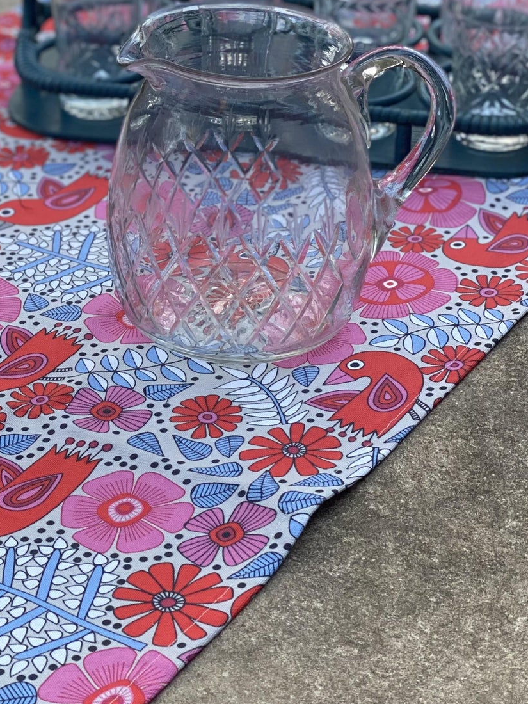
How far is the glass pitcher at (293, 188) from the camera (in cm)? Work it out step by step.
Edges: (266, 5), (266, 360)
Physical size ≈ 20.6 cm
Apparent size = 360 - 5 = 355 px
Focal length ≈ 1310 px
Distance from the camera = focal length · physical size / apparent size = 1310 · 20.6 / 355 = 76.0 cm
